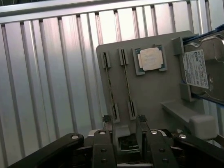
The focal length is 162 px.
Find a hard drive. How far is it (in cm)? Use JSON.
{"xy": [209, 69], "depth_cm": 23.6}
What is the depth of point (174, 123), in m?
0.342
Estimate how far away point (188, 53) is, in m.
0.289
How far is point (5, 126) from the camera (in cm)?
34.3
